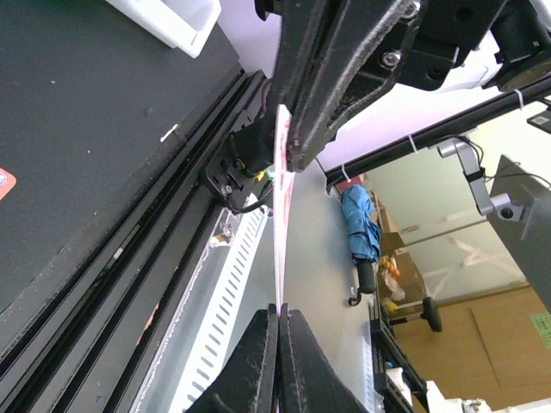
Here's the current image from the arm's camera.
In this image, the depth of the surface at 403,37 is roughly 118 millimeters.
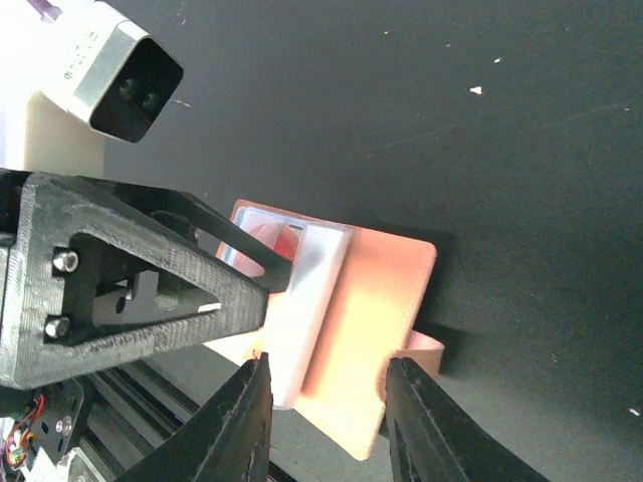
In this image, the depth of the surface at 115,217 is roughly 121 millimeters.
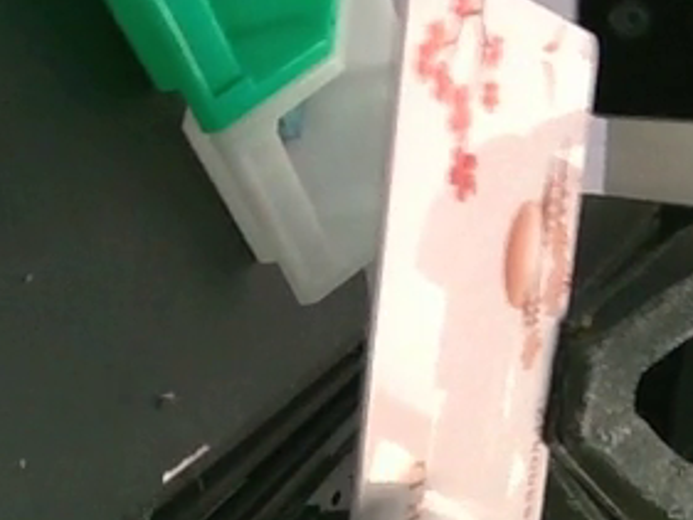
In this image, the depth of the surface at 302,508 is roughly 486 millimeters.
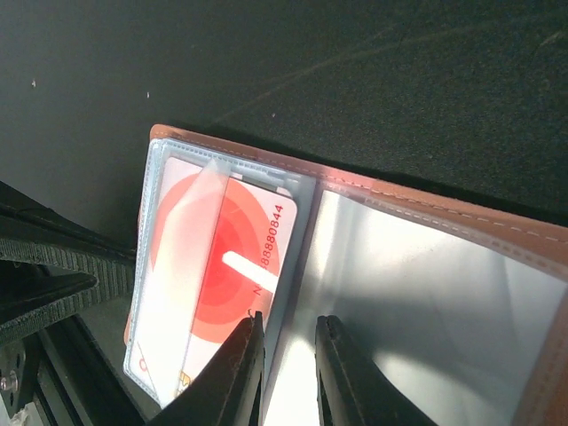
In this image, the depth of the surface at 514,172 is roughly 73 millimeters.
